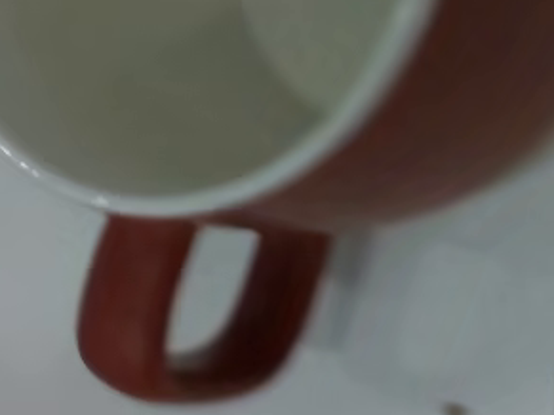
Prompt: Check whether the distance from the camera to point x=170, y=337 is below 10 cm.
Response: no

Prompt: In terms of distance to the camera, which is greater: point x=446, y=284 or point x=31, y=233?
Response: point x=31, y=233

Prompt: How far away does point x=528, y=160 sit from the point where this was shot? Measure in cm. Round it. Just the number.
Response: 21

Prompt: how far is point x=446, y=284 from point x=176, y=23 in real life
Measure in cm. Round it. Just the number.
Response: 7

